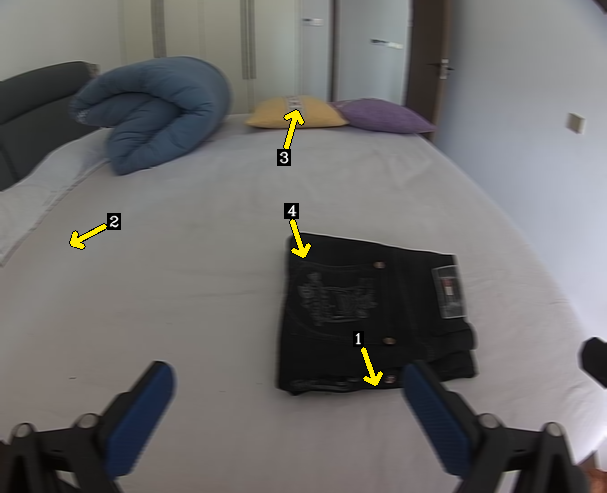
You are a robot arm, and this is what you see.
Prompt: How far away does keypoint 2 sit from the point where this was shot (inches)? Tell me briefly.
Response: Keypoint 2 sits about 19.4 inches away.

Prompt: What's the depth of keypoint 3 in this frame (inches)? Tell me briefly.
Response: Roughly 45.8 inches.

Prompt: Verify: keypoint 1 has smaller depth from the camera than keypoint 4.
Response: yes

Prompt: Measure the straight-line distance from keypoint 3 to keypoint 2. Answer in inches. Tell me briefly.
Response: They're about 40.9 inches apart.

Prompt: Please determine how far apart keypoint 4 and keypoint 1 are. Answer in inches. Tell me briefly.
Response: Approximately 9.0 inches.

